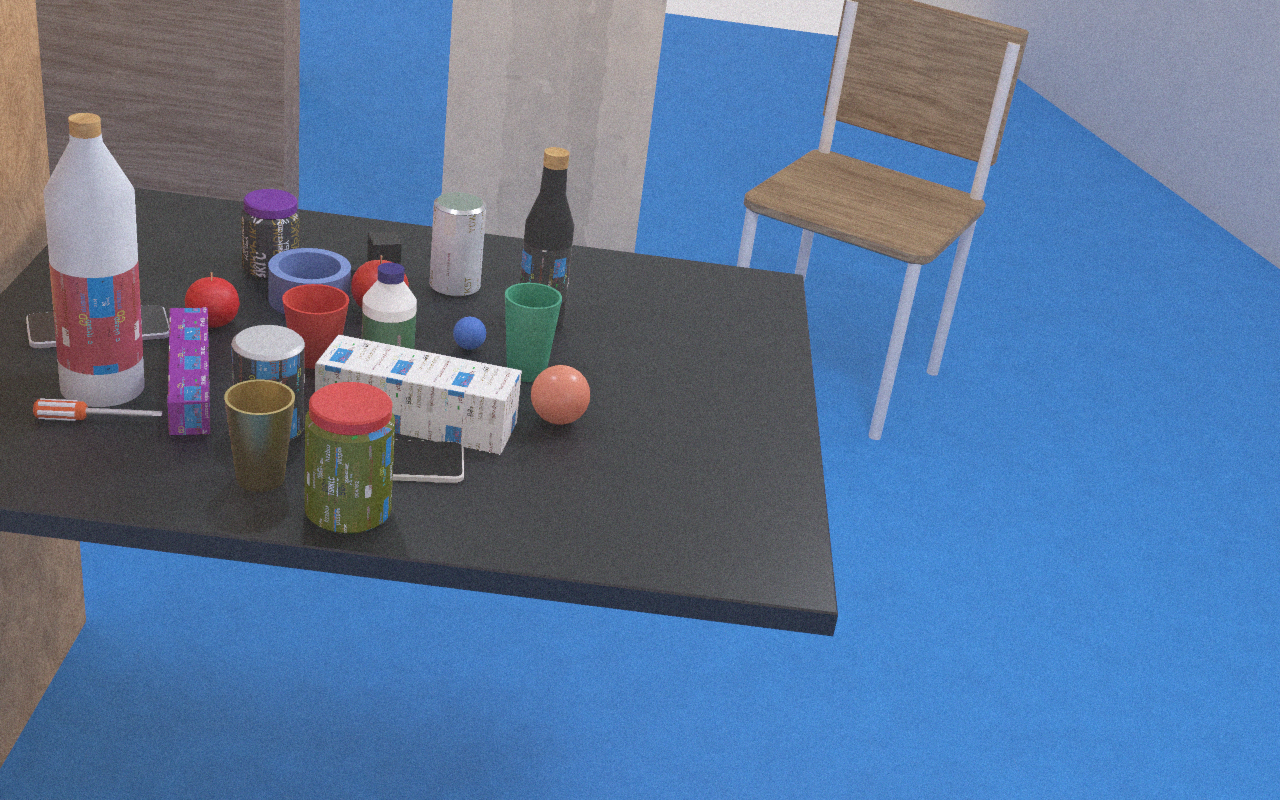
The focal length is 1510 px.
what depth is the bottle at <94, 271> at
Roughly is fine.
around 1.6 metres

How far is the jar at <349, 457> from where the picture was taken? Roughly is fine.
around 1.4 metres

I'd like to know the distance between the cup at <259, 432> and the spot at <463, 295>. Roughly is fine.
around 0.5 metres

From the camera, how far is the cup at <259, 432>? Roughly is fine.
around 1.5 metres

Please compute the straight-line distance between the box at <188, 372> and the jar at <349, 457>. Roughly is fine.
around 0.3 metres

